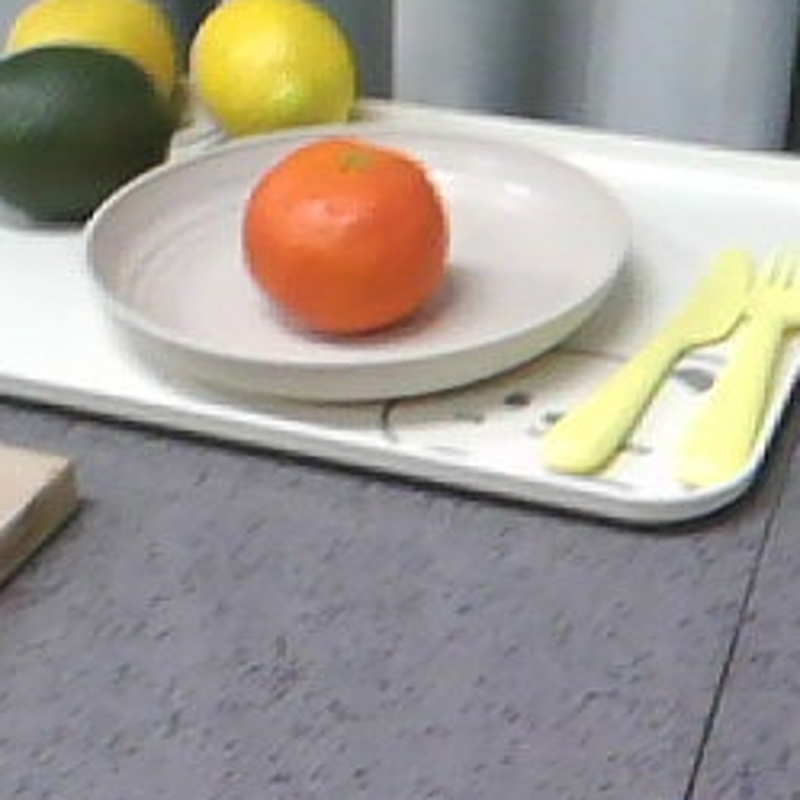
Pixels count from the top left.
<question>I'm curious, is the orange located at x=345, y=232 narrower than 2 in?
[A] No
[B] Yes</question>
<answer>A</answer>
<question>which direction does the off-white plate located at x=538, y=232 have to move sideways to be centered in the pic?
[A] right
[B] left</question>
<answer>B</answer>
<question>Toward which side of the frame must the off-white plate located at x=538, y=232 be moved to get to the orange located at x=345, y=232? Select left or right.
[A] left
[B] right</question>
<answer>A</answer>
